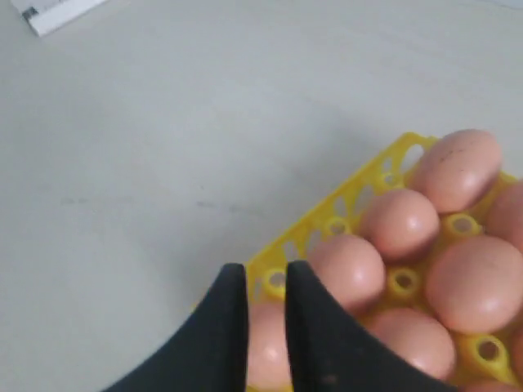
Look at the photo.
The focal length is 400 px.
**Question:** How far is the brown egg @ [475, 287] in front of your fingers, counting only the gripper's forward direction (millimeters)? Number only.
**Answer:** 51

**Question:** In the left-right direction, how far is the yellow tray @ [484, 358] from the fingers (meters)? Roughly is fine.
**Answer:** 0.10 right

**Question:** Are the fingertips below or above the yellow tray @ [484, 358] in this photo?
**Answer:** Above.

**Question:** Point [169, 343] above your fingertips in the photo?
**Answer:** Nope.

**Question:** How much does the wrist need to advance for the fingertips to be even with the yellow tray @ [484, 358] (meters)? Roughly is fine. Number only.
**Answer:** 0.04

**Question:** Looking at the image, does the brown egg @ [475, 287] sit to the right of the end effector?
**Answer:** Yep.

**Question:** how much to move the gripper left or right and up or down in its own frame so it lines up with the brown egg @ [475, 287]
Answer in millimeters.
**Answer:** 95 right; 35 down

